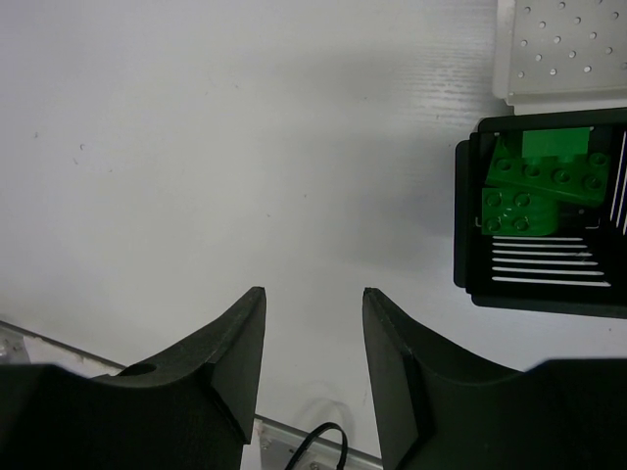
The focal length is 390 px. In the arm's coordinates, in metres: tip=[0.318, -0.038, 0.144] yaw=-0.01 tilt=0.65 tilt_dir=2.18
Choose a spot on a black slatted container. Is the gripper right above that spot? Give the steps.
Black slatted container: at (569, 271)
Spot straight below the gripper: (402, 202)
Offset right in the picture ~ 0.101 m
Offset up in the picture ~ -0.009 m
Picture right, in the arm's axes = (cos(yaw), sin(yaw)) = (cos(-0.01), sin(-0.01)) = (1.000, -0.010)
Picture up, in the arm's axes = (-sin(yaw), cos(yaw)) = (0.010, 1.000)
Move = offset right * picture right + offset up * picture up = 0.101 * (1.000, -0.010) + (-0.009) * (0.010, 1.000) = (0.101, -0.010) m
Goal = tip + move = (0.318, -0.038) + (0.101, -0.010) = (0.419, -0.048) m
Length of the move = sqrt(0.101**2 + (-0.010)**2) = 0.101 m
Lined up (within 0.02 m)? 0.101 >= 0.02, so no
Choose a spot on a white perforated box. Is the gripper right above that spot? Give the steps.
White perforated box: at (560, 61)
Spot straight below the gripper: (402, 202)
Offset right in the picture ~ 0.087 m
Offset up in the picture ~ 0.095 m
Picture right, in the arm's axes = (cos(yaw), sin(yaw)) = (cos(-0.01), sin(-0.01)) = (1.000, -0.010)
Picture up, in the arm's axes = (-sin(yaw), cos(yaw)) = (0.010, 1.000)
Move = offset right * picture right + offset up * picture up = 0.087 * (1.000, -0.010) + 0.095 * (0.010, 1.000) = (0.088, 0.094) m
Goal = tip + move = (0.318, -0.038) + (0.088, 0.094) = (0.406, 0.056) m
Length of the move = sqrt(0.088**2 + 0.094**2) = 0.129 m
Lined up (within 0.02 m)? 0.129 >= 0.02, so no
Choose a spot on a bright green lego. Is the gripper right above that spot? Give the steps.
Bright green lego: at (512, 212)
Spot straight below the gripper: (402, 202)
Offset right in the picture ~ 0.074 m
Offset up in the picture ~ 0.006 m (measured parallel to the ground, though from here the point appears below the landing spot)
Picture right, in the arm's axes = (cos(yaw), sin(yaw)) = (cos(-0.01), sin(-0.01)) = (1.000, -0.010)
Picture up, in the arm's axes = (-sin(yaw), cos(yaw)) = (0.010, 1.000)
Move = offset right * picture right + offset up * picture up = 0.074 * (1.000, -0.010) + 0.006 * (0.010, 1.000) = (0.074, 0.005) m
Goal = tip + move = (0.318, -0.038) + (0.074, 0.005) = (0.392, -0.033) m
Length of the move = sqrt(0.074**2 + 0.005**2) = 0.074 m
Lined up (within 0.02 m)? 0.074 >= 0.02, so no
